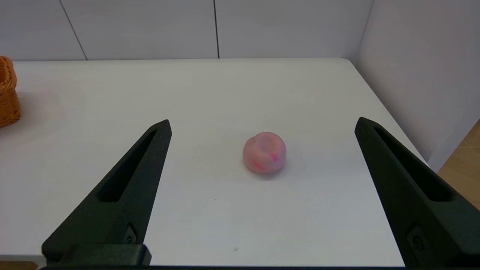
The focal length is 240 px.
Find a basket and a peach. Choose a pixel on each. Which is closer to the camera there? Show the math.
Basket: at (7, 94), depth ≈ 46.0 cm
Peach: at (264, 152), depth ≈ 33.9 cm
Depths: 33.9 < 46.0
Closer: peach
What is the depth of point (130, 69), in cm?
68.2
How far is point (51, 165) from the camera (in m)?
0.403
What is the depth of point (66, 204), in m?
0.341
